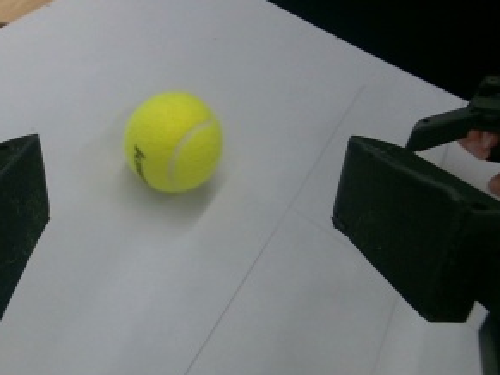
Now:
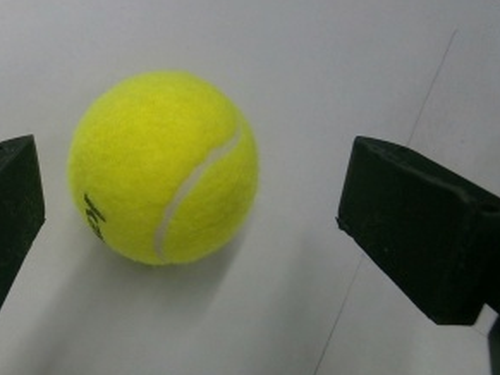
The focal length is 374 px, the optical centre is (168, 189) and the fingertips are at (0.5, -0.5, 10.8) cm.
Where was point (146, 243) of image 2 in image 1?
[165, 169]
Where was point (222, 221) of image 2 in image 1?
[204, 159]
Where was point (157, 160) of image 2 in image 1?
[171, 126]
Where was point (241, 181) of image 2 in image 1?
[212, 141]
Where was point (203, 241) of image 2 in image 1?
[195, 170]
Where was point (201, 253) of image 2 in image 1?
[193, 181]
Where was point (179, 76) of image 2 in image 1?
[182, 93]
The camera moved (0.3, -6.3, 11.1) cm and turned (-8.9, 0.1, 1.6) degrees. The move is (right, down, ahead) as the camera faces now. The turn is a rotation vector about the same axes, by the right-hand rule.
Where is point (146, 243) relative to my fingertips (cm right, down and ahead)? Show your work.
Match in image 1: (165, 169)
Lens distortion: small
Without the rotation = (165, 169) rotated by (8.9, -0.1, -1.6) degrees = (163, 110)
Shift in y = 110 − 243 = -133 px
Pixels from centre = 110 − 189 = -79 px
Depth = (focal length × move down − pixels from centre × move ahead) ÷ shift = (374 × (-6.3) − (-79) × 11.1) ÷ (-133) = (-2356.2 − (-876.9)) ÷ (-133) = -1479.3 ÷ (-133) = 11.1 cm
Right of the camera = (x − centre x) × depth ÷ focal length = (146 − 168) × 11.1 ÷ 374 = -0.7 cm
Down from the camera = (y − centre y) × depth ÷ focal length = (243 − 189) × 11.1 ÷ 374 = 1.6 cm
From the fingertips = (right, down, depth) − fingertips = (-0.7, 1.6, 11.1) − (0.5, -0.5, 10.8) = (-1.2, 2.1, 0.3) cm
Between the fingers? no
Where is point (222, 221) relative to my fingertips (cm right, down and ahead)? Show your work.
Match in image 1: (204, 159)
Lens distortion: small
Without the rotation = (204, 159) rotated by (8.9, -0.1, -1.6) degrees = (203, 98)
Shift in y = 98 − 221 = -123 px
Pixels from centre = 98 − 189 = -91 px
Depth = (focal length × move down − pixels from centre × move ahead) ÷ shift = (374 × (-6.3) − (-91) × 11.1) ÷ (-123) = (-2356.2 − (-1010.1)) ÷ (-123) = -1346.1 ÷ (-123) = 10.9 cm
Right of the camera = (x − centre x) × depth ÷ focal length = (222 − 168) × 10.9 ÷ 374 = 1.6 cm
Down from the camera = (y − centre y) × depth ÷ focal length = (221 − 189) × 10.9 ÷ 374 = 0.9 cm
From the fingertips = (right, down, depth) − fingertips = (1.6, 0.9, 10.9) − (0.5, -0.5, 10.8) = (1.1, 1.4, 0.1) cm
Between the fingers? maybe
